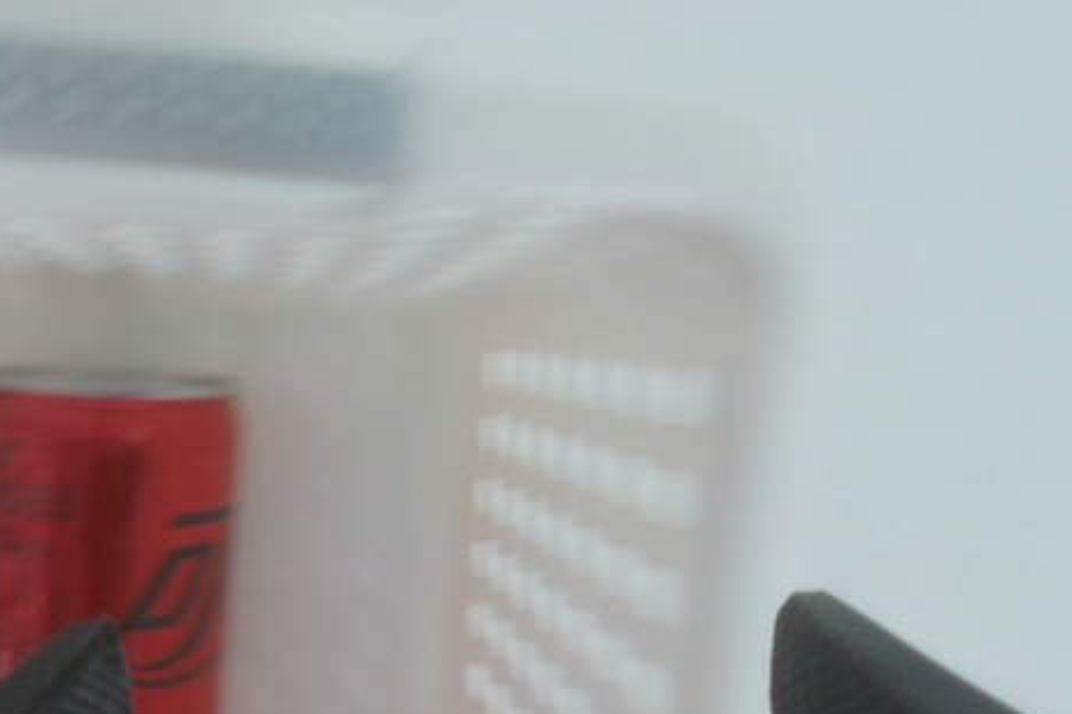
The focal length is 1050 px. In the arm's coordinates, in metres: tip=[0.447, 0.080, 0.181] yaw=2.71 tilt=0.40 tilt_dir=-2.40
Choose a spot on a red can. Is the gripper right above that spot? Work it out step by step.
Red can: pixel (103, 582)
Spot straight below the gripper: (358, 537)
Offset right in the image ≈ -0.054 m
Offset up in the image ≈ -0.002 m
Image right, in the arm's axes = (cos(yaw), sin(yaw)) = (cos(2.71), sin(2.71)) = (-0.908, 0.418)
Image up, in the arm's axes = (-sin(yaw), cos(yaw)) = (-0.418, -0.908)
Move = offset right * image right + offset up * image up = -0.054 * (-0.908, 0.418) + (-0.002) * (-0.418, -0.908) = (0.050, -0.021) m
Goal = tip + move = (0.447, 0.080) + (0.050, -0.021) = (0.497, 0.059) m
Distance to move = sqrt(0.050^2 + (-0.021)^2) = 0.054 m
Lined up (within 0.02 m)? 0.054 >= 0.02, so no
